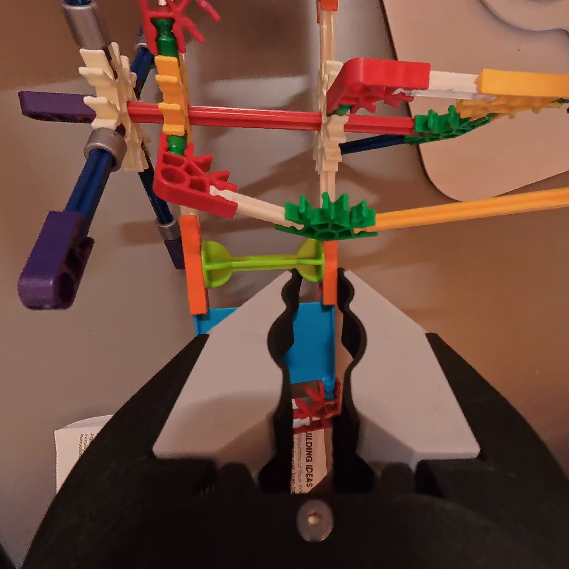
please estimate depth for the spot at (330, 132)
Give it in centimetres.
11.3 cm
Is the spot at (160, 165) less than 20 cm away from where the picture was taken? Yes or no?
yes
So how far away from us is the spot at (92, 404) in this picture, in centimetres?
19.6 cm
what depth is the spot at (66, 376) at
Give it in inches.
7.6 in
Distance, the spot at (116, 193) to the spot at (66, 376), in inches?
4.3 in
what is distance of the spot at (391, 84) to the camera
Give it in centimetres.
8.6 cm
